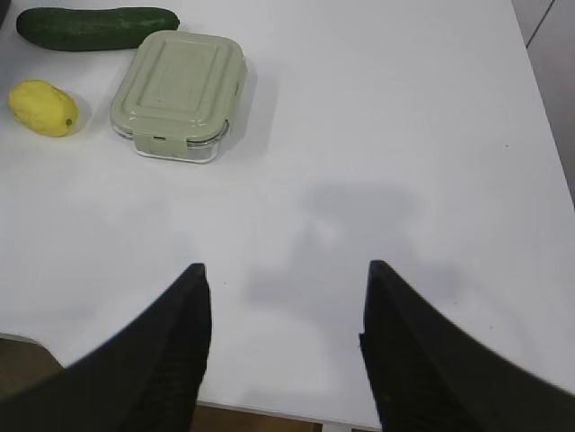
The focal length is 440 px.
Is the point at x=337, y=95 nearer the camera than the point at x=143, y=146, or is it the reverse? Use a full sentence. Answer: In this photo, of the point at x=337, y=95 and the point at x=143, y=146, the one closer to the camera is the point at x=143, y=146.
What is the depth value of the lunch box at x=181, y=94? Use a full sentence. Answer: The estimated depth of the lunch box at x=181, y=94 from the camera is 39.9 centimetres.
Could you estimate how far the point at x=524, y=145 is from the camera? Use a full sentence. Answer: The range from the camera to the point at x=524, y=145 is 47.0 centimetres.
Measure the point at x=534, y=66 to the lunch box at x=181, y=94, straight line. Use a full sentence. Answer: In the real scene, the point at x=534, y=66 and the lunch box at x=181, y=94 are separated by 62.6 centimetres, point to point.
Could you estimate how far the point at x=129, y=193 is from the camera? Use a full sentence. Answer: The distance from the camera to the point at x=129, y=193 is 40.6 centimetres.
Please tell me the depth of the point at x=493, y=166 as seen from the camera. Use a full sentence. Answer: The point at x=493, y=166 lies at roughly 45.1 centimetres from the camera.
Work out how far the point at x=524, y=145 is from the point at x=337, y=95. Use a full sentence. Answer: The segment joining the point at x=524, y=145 and the point at x=337, y=95 has a length of 20.5 centimetres.
